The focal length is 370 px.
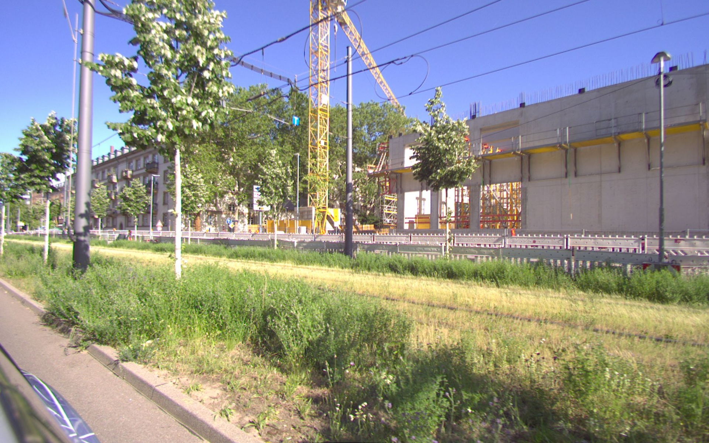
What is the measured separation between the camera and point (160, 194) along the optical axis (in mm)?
56403

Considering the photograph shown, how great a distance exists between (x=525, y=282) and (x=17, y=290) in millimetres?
12837

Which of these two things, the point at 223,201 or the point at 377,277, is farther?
the point at 223,201

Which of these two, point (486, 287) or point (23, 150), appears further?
point (23, 150)

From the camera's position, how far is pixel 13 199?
63.8 ft

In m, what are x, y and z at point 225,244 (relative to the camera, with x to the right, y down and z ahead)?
(-8.19, 1.58, 24.47)

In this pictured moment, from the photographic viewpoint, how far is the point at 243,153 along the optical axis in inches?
1948

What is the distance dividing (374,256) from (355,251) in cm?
314

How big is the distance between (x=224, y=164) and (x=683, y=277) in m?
53.5

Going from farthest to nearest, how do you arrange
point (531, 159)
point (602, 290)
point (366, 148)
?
1. point (366, 148)
2. point (531, 159)
3. point (602, 290)

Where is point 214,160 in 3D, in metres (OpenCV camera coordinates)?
(-18.99, -8.22, 52.05)

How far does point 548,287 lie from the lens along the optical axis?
390 inches

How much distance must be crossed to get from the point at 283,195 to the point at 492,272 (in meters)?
12.7

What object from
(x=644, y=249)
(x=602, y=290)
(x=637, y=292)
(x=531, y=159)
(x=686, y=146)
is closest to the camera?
(x=637, y=292)

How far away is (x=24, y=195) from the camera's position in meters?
19.8

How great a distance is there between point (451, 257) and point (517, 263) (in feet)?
7.22

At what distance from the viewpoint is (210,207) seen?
5769 centimetres

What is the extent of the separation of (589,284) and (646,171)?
18615 millimetres

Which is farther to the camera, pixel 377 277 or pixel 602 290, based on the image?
pixel 377 277

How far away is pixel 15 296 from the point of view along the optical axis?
8002mm

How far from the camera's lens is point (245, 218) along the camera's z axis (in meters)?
62.5

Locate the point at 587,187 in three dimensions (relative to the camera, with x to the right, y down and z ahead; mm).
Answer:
(16190, -2149, 24991)

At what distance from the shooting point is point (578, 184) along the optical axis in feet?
83.4
